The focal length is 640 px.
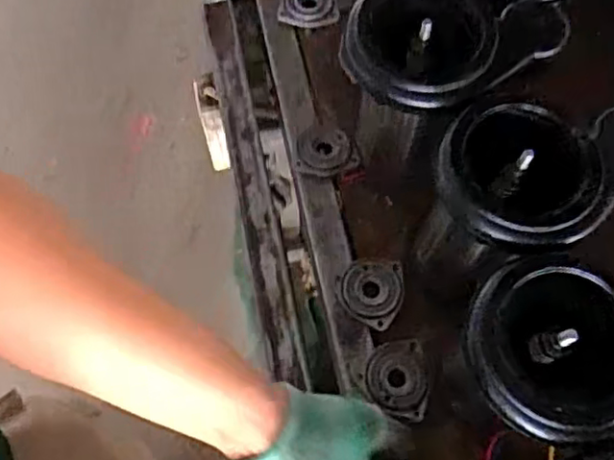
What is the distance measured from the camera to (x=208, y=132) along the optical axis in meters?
0.880

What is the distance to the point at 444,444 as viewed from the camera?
0.559m

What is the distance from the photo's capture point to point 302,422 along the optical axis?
0.415m

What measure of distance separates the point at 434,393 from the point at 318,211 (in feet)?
0.673

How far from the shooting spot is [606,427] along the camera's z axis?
1.248 ft

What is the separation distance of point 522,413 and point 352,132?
34.2 cm

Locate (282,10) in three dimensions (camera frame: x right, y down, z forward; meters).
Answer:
(-0.027, -0.247, 0.707)

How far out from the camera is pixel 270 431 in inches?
15.93

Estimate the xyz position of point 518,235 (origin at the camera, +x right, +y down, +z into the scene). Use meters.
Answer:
(0.144, 0.004, 0.427)

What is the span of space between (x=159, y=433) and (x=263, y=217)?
0.780m

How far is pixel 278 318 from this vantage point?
0.576 meters

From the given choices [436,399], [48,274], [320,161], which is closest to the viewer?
[48,274]

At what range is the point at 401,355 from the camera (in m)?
0.571

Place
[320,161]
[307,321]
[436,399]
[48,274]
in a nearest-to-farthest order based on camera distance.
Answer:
[48,274]
[436,399]
[320,161]
[307,321]

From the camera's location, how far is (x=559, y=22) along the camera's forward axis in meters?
0.493

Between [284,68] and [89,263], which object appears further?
[284,68]

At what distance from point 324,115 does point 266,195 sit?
0.350 ft

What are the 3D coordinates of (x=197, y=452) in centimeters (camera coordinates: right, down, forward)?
(-21.1, 43.0, 125.4)

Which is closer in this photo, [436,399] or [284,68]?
[436,399]

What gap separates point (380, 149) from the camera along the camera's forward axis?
0.632m

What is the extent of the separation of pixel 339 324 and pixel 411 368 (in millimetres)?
76

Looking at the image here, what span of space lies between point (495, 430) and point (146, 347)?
319mm
